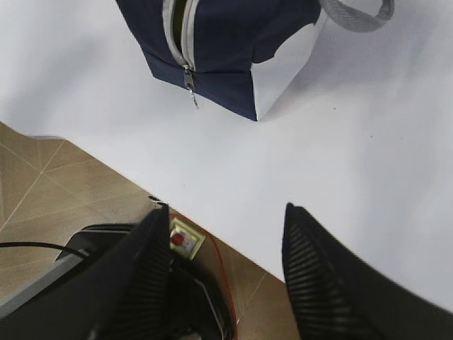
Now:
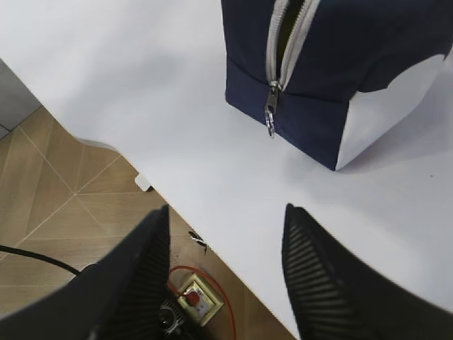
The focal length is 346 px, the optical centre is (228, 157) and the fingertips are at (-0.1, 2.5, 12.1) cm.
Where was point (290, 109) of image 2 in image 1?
[205, 83]
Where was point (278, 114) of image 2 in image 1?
[197, 88]
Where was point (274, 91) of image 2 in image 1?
[188, 72]
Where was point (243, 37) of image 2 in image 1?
[146, 34]
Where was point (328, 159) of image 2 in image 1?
[249, 114]
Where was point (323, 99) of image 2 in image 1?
[229, 72]
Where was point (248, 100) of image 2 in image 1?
[170, 77]
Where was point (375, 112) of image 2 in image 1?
[273, 74]
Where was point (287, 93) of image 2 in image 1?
[198, 72]
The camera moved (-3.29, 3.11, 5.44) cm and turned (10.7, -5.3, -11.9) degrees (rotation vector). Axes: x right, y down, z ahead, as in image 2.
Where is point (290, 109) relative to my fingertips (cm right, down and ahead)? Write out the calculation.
Match in image 1: (205, 83)
Lens distortion: small
Corrected for the turn = (205, 83) rotated by (-10.7, 5.3, 11.9) degrees = (246, 149)
Disparity in x = 246 - 290 = -44 px
Pixels from centre = 246 - 228 = 18 px
Depth = (focal length · move right - pixels from centre · move ahead) / disparity = (346 · (-3.29) - 18 · 5.44) / (-44) = (-1138.34 - 97.92) / (-44) = -1236.26 / (-44) = 28.1 cm
Right of the camera = (x - centre x) · depth / focal length = (290 - 228) · 28.1 / 346 = 5.0 cm
Down from the camera = (y - centre y) · depth / focal length = (109 - 157) · 28.1 / 346 = -3.9 cm
Offset = (right, down, depth) - fingertips = (5.0, -3.9, 28.1) - (-0.1, 2.5, 12.1) = (5.1, -6.4, 16.0) cm
Would the fingertips close on that exact spot? no
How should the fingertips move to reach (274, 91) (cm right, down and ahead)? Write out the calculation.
Match in image 1: (188, 72)
Lens distortion: small
Corrected for the turn = (188, 72) rotated by (-10.7, 5.3, 11.9) degrees = (232, 135)
Disparity in y = 135 - 91 = 44 px
Pixels from centre = 135 - 157 = -22 px
Depth = (focal length · move down - pixels from centre · move ahead) / disparity = (346 · 3.11 - (-22) · 5.44) / 44 = (1076.06 - (-119.68)) / 44 = 1195.74 / 44 = 27.2 cm
Right of the camera = (x - centre x) · depth / focal length = (274 - 228) · 27.2 / 346 = 3.6 cm
Down from the camera = (y - centre y) · depth / focal length = (91 - 157) · 27.2 / 346 = -5.2 cm
Offset = (right, down, depth) - fingertips = (3.6, -5.2, 27.2) - (-0.1, 2.5, 12.1) = (3.7, -7.7, 15.1) cm
Would the fingertips close on that exact spot? no
